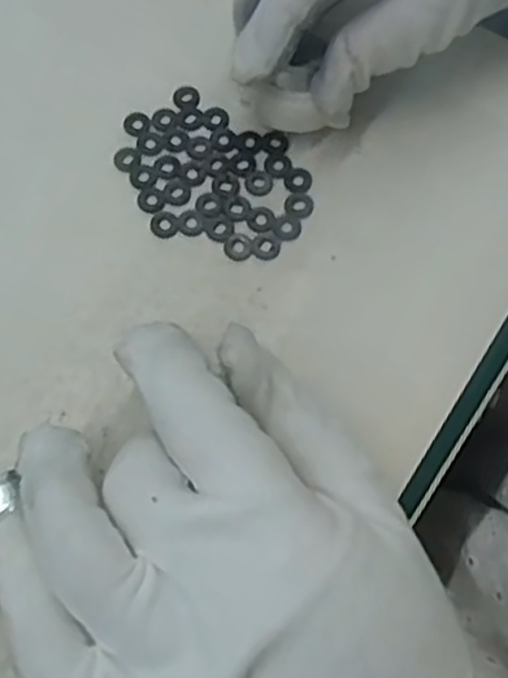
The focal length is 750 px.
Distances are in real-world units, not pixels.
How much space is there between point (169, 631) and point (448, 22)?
216mm

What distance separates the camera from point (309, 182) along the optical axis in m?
0.284

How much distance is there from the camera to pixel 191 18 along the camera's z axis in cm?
30.8

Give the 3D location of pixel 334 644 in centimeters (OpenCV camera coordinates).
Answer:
(1.9, 7.2, 19.0)

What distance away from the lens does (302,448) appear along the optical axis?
21.5 cm

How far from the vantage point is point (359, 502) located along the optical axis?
0.213m

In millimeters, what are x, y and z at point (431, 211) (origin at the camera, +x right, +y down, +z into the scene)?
(67, -50, 287)

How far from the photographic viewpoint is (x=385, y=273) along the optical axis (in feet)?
0.901

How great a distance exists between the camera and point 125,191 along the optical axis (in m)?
0.281

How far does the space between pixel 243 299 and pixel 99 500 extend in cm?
9.4

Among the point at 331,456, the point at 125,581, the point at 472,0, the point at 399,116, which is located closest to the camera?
the point at 125,581

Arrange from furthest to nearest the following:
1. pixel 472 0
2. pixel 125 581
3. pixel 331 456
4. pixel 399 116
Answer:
pixel 399 116
pixel 472 0
pixel 331 456
pixel 125 581

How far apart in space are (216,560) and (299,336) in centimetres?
9.7

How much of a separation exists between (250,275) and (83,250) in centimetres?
6.3

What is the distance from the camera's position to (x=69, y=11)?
308 millimetres

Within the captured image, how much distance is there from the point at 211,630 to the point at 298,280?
127mm

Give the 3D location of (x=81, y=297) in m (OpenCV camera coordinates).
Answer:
(-0.063, -0.016, 0.268)

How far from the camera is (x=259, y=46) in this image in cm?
25.3

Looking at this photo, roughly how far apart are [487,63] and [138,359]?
19.6cm

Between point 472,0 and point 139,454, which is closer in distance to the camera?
point 139,454

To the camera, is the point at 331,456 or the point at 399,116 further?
the point at 399,116

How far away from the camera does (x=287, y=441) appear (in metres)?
0.214
